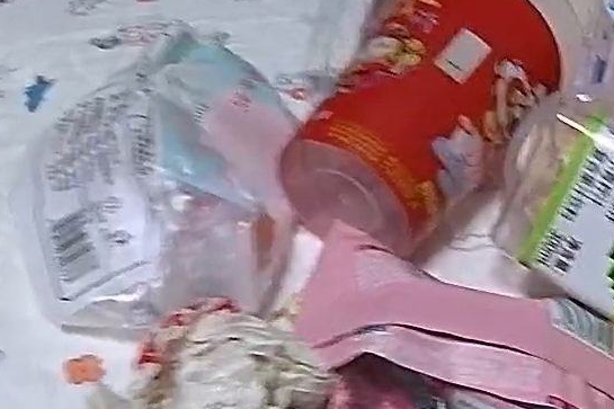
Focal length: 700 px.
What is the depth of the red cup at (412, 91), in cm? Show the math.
Real size ≈ 6.1 cm
Edge pixels: (360, 53), (501, 155)
Size in the image = √((501 - 360)² + (155 - 53)²) = 174 px
Distance from the camera = focal length × real size / size in the image = 700 × 6.1 / 174 = 24.5 cm
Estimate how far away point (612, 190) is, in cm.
18.6
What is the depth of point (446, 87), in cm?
22.0
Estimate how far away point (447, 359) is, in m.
0.177
